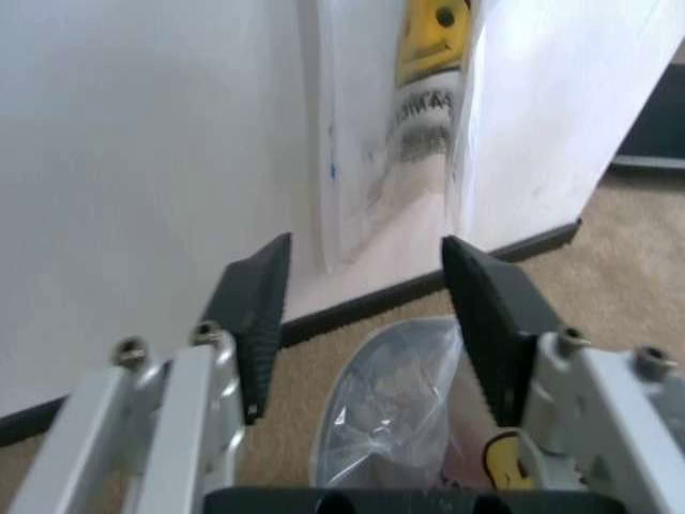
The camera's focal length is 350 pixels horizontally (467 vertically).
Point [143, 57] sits 30.3 centimeters from the camera.
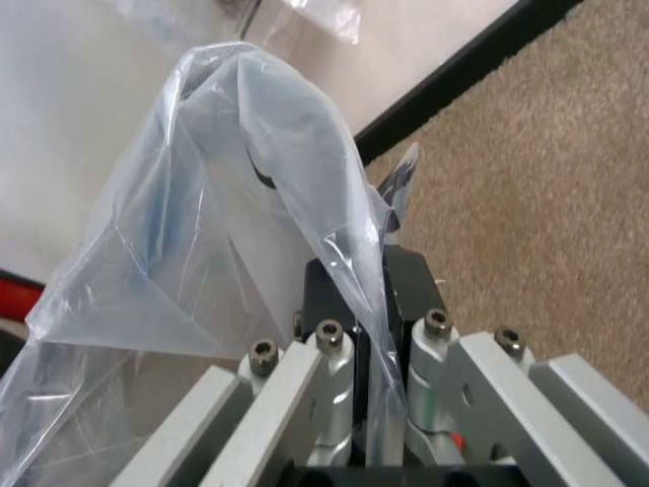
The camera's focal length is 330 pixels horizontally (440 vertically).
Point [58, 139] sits 47.8 centimeters from the camera.
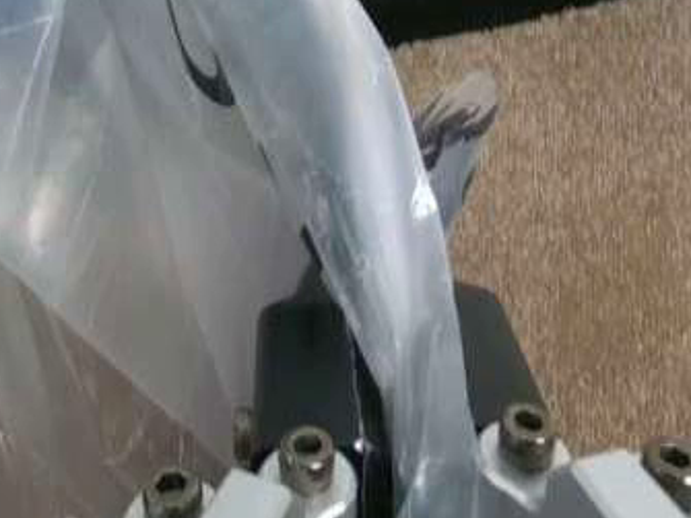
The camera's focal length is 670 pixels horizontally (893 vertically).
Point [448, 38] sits 50.6 centimeters from the camera.
